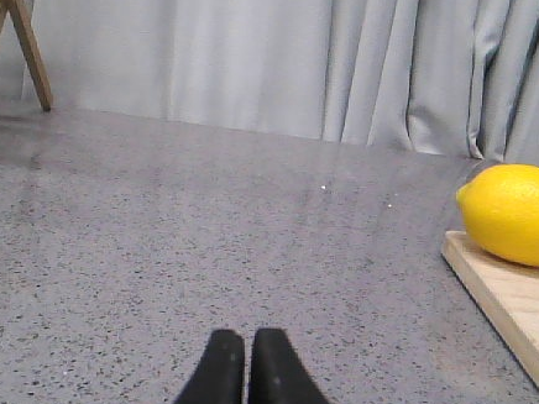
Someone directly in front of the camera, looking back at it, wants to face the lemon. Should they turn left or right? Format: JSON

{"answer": "left"}

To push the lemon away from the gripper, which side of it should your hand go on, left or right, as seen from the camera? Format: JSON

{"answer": "left"}

